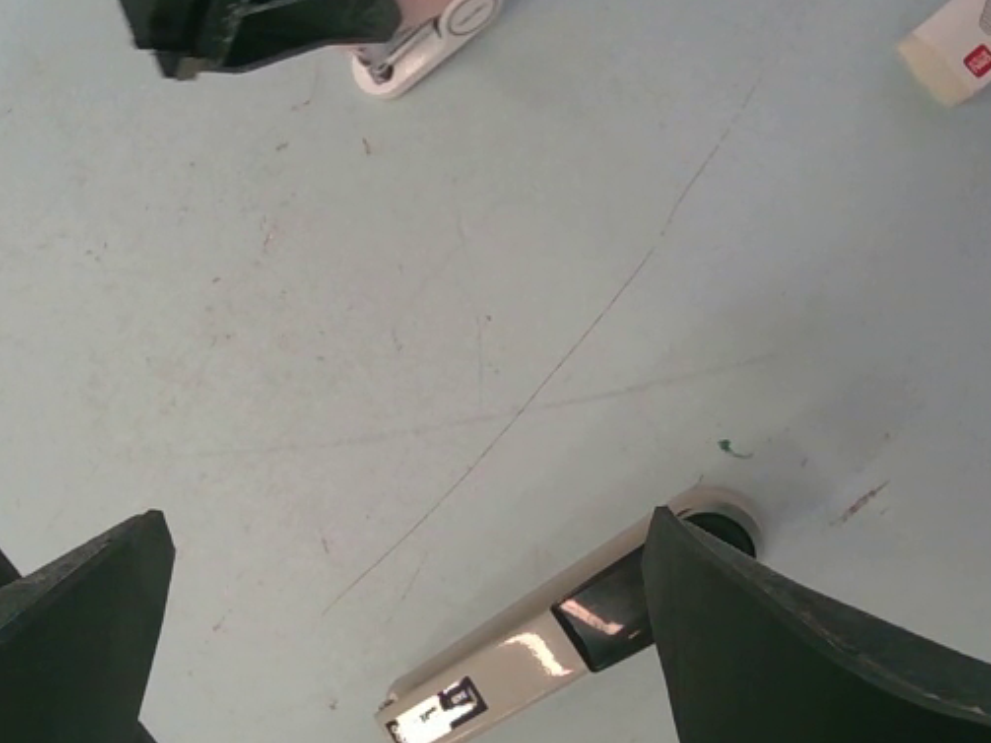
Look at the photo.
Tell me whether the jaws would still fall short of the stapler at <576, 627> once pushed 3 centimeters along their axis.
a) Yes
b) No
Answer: a
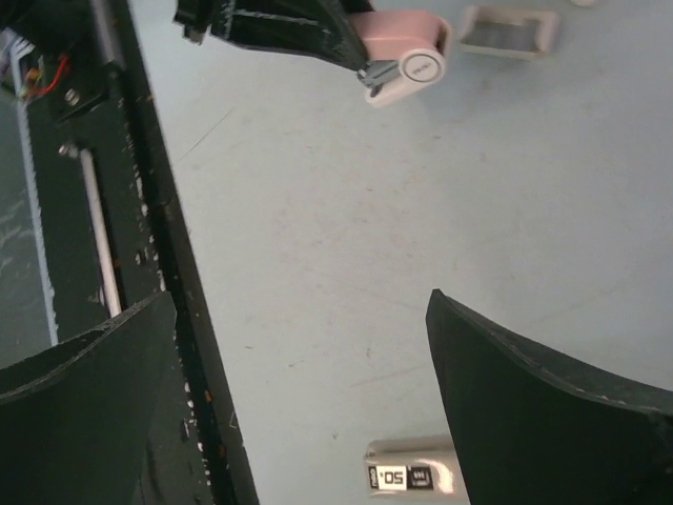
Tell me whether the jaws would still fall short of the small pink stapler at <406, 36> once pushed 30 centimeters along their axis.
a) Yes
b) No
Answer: b
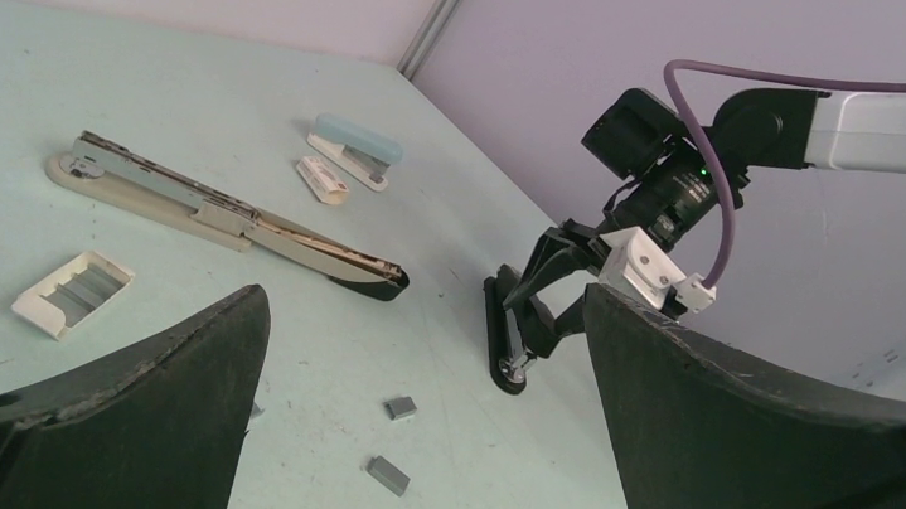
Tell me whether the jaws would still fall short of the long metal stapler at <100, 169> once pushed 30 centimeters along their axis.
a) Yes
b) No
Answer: b
